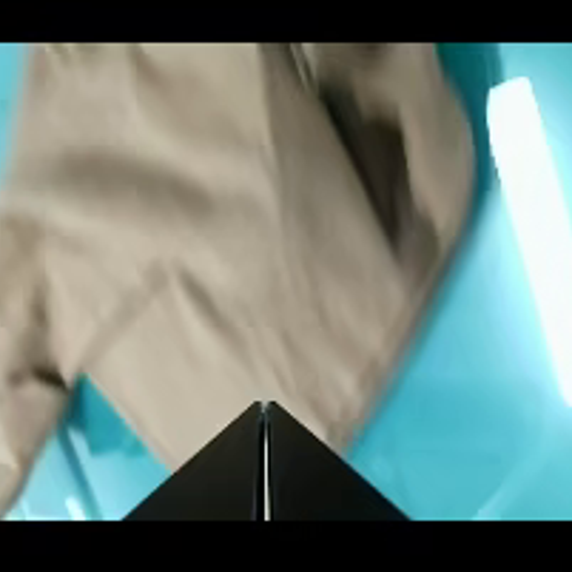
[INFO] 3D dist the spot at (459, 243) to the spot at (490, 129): 0.049 m
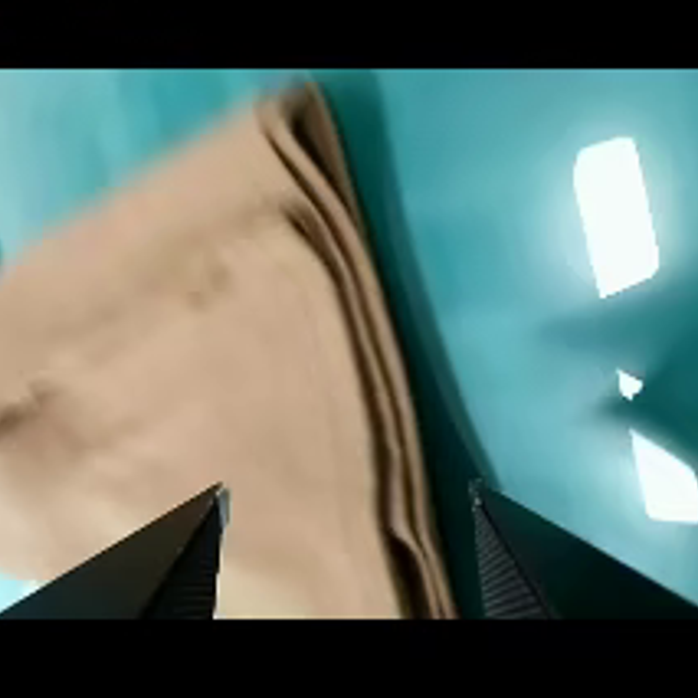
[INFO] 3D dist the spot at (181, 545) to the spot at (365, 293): 0.100 m
